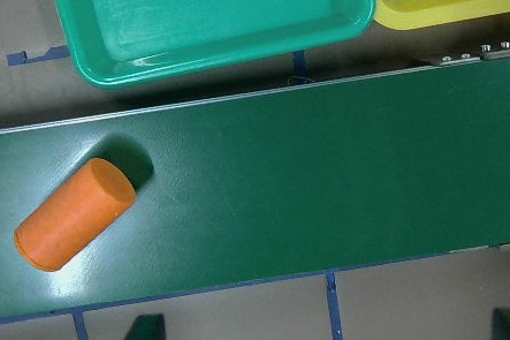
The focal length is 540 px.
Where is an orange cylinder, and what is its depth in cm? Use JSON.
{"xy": [97, 194], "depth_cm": 38.3}
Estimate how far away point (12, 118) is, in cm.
47.1
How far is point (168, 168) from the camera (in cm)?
41.3
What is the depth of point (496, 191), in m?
0.42
